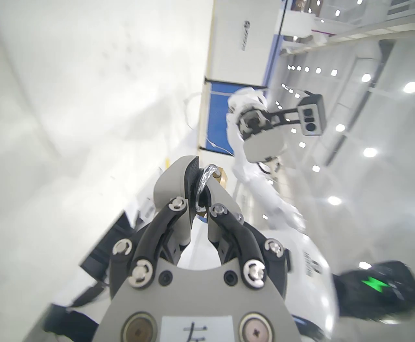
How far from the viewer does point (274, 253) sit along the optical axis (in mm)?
74

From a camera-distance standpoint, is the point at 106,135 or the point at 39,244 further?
the point at 106,135

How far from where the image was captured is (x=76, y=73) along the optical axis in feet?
0.515

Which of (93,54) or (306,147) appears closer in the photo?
(93,54)

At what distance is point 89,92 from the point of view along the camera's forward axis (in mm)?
180

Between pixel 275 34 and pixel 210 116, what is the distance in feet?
5.679

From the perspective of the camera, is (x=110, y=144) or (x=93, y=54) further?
(x=110, y=144)

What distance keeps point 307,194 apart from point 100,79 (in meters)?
7.968

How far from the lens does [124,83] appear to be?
0.760ft

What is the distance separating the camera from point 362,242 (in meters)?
4.171

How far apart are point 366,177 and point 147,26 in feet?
21.105

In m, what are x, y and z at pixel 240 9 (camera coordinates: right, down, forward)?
(0.607, -2.516, 2.237)

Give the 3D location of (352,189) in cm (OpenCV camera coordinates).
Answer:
(480.1, 55.8, 466.0)

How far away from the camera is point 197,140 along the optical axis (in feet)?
12.048

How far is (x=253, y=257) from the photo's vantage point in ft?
0.226

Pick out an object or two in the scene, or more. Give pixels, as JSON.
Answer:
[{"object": "shackle", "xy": [208, 175]}]

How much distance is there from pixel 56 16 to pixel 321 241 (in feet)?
25.292

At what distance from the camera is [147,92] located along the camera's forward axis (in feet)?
0.974
